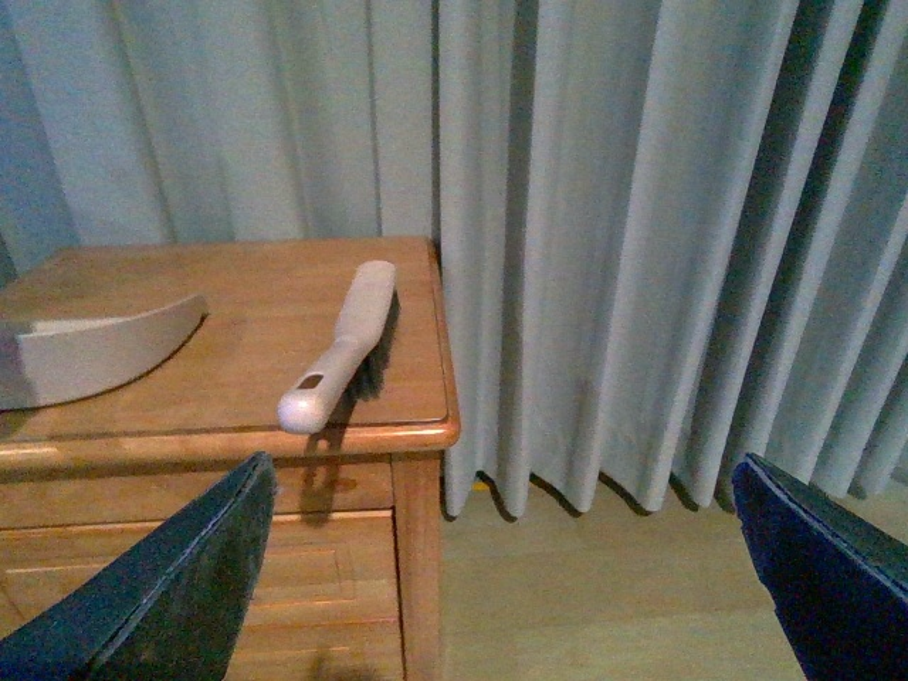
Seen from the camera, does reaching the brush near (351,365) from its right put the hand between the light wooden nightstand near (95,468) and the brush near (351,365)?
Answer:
no
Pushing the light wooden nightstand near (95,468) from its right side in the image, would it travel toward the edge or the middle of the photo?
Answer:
the edge
